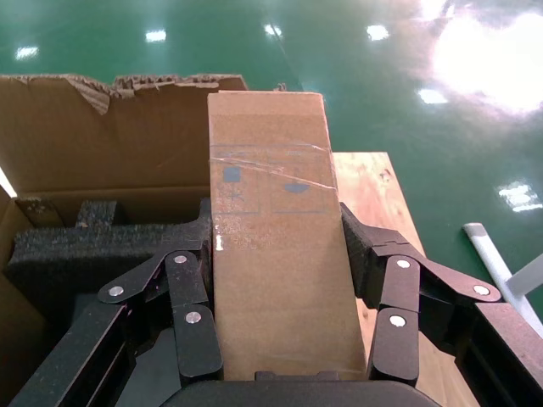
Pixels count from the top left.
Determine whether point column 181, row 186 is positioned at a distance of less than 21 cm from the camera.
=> no
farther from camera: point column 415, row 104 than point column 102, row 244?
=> yes
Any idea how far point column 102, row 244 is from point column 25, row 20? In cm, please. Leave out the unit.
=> 199.6
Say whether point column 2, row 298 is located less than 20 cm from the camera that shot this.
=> no
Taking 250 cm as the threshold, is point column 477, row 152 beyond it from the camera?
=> no
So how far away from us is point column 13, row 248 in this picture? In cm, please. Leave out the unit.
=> 39.2
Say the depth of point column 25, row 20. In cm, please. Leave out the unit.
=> 178.5
